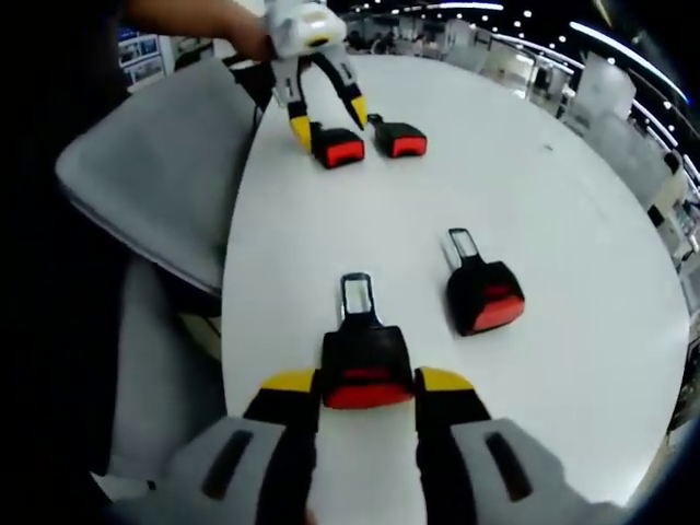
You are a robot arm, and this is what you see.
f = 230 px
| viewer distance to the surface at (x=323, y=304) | 161 mm |
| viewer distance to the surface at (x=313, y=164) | 255 mm |
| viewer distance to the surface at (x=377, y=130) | 267 mm |
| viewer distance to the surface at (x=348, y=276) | 164 mm |
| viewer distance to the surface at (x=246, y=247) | 189 mm |
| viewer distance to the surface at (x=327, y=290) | 167 mm |
